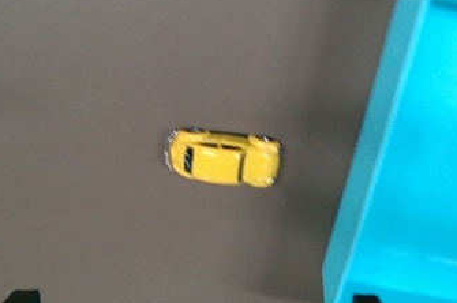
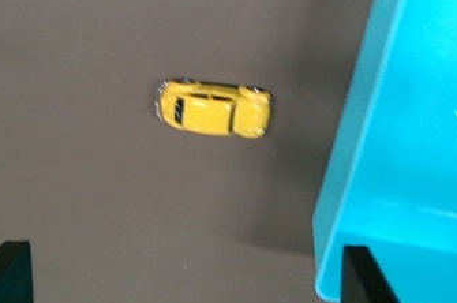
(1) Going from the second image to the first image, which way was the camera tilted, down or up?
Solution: up
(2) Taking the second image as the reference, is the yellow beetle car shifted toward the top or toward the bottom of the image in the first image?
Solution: toward the bottom
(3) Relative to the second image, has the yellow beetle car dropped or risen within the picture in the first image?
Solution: dropped
